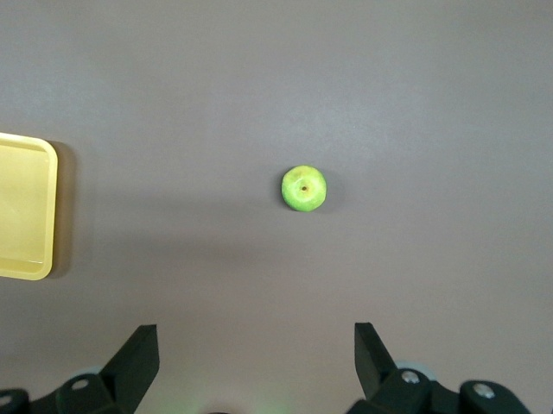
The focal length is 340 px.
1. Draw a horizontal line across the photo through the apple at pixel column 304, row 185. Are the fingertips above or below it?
In the photo, the fingertips are below the apple at pixel column 304, row 185.
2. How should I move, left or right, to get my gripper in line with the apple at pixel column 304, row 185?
Going by the photo, right.
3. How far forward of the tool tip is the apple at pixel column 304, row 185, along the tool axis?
That'd be 0.400 m.
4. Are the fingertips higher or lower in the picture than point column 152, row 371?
In the picture, the fingertips appear higher than point column 152, row 371.
